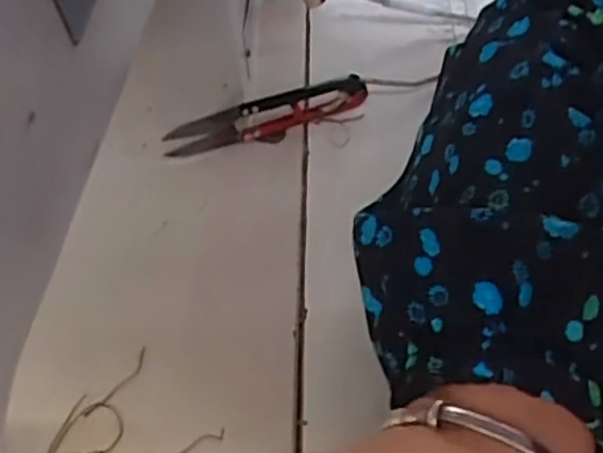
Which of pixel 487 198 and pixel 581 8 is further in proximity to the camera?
pixel 581 8

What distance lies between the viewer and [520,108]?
0.279m

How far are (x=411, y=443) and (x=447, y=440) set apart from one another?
1.0cm

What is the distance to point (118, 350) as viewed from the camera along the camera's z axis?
0.307 m

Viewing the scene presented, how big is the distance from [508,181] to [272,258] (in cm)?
12.0

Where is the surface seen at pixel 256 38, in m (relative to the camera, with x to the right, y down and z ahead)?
(-0.025, -0.103, 0.407)

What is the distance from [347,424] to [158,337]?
89 millimetres

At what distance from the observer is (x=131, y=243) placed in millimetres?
342

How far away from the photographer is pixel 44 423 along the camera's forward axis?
0.938 feet

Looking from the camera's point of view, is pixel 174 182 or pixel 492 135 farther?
pixel 174 182

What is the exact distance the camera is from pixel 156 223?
0.349 meters

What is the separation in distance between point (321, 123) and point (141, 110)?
0.094 m

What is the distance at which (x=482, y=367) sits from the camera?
0.217 meters

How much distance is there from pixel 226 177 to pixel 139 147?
0.149 ft

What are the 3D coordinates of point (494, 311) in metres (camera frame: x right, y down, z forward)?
(0.058, 0.025, 0.227)

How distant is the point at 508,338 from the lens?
0.224 m

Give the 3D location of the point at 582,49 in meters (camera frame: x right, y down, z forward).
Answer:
(0.109, -0.069, 0.296)

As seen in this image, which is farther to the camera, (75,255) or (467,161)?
(75,255)

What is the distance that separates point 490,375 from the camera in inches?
8.51

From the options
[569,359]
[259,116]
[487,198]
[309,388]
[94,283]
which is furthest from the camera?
[259,116]

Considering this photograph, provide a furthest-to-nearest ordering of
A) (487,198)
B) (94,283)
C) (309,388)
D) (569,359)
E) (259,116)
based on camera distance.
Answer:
(259,116)
(94,283)
(309,388)
(487,198)
(569,359)

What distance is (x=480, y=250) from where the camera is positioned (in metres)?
0.233
